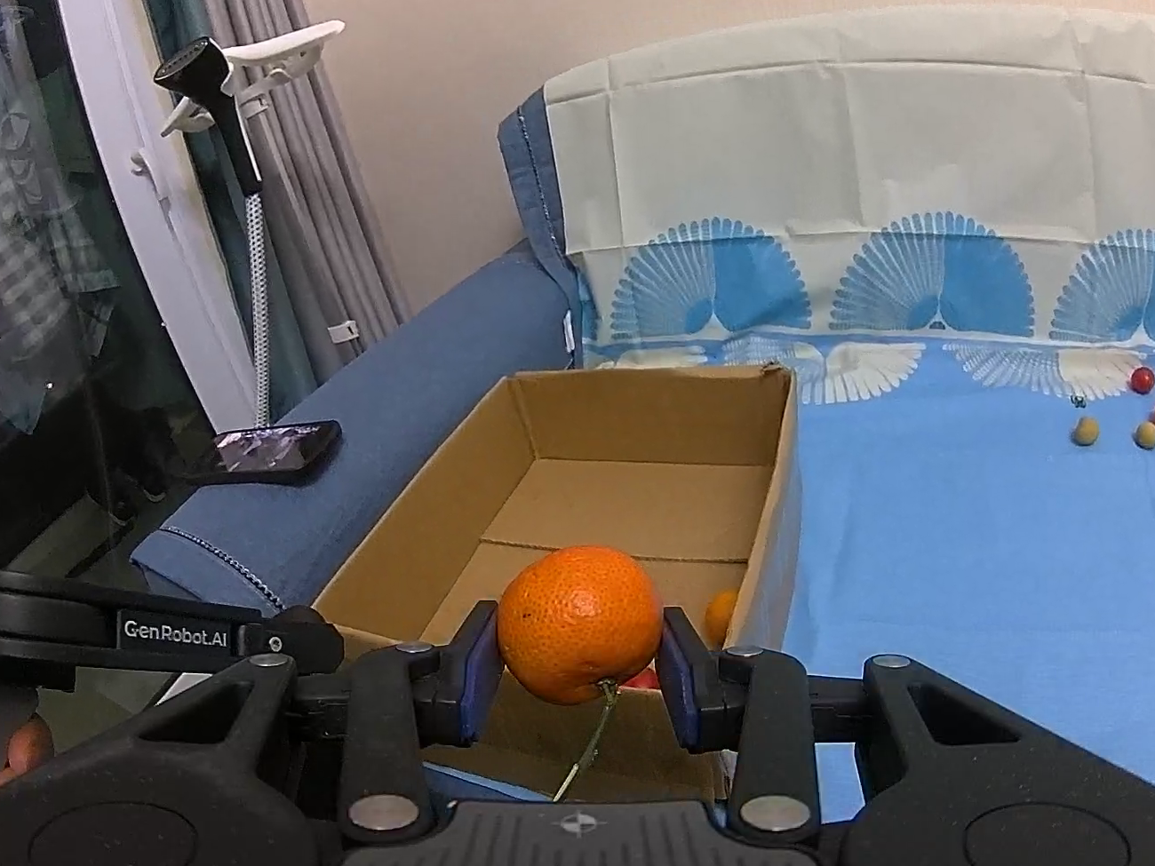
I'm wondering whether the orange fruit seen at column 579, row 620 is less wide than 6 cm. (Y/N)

Y

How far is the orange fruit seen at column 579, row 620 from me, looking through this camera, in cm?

12.1 cm

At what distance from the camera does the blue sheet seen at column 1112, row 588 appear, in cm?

39.4 cm

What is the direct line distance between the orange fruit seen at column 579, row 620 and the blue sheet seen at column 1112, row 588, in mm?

504 mm

